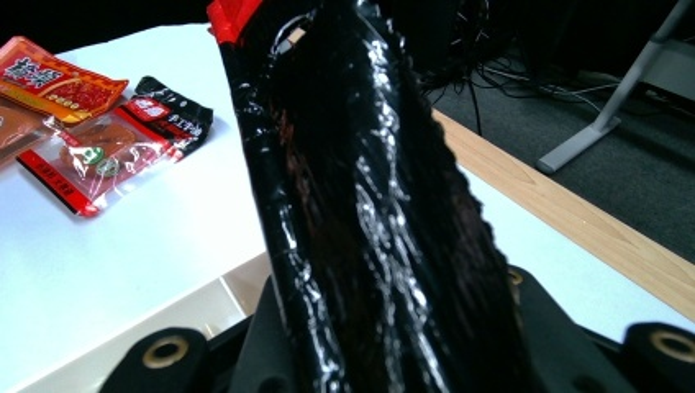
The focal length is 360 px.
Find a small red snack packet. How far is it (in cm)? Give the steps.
Location: (95, 162)
Edge pixels: (50, 189), (188, 100)
Apparent size = √((188 - 50)² + (189 - 100)²) = 164 px
Actual size ≈ 15.0 cm
Distance = focal length × actual size / apparent size = 360 × 15.0 / 164 = 32.9 cm
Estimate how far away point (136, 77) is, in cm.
43.3
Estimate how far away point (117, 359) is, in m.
0.186
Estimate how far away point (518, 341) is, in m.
0.058
